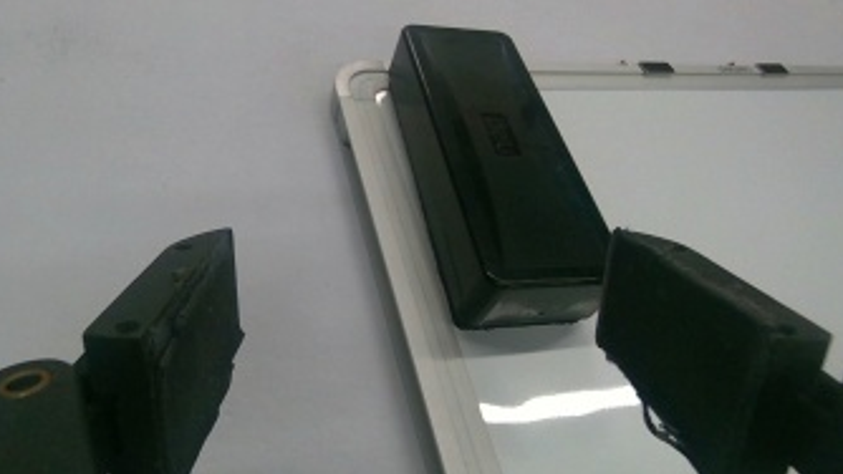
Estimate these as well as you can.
Can you estimate how wide the black eraser at column 495, row 195 actually is? Report lengths in cm. Answer in a sentence. The real width of the black eraser at column 495, row 195 is roughly 5.3 cm.
Depth to the black eraser at column 495, row 195, please. Report lengths in cm. Answer in a sentence. The estimated depth of the black eraser at column 495, row 195 from the camera is 17.4 cm.
So how far away from us is the whiteboard at column 710, row 182 in this picture? Report lengths in cm. Answer in a sentence. The distance from the camera to the whiteboard at column 710, row 182 comes out to 25.0 cm.
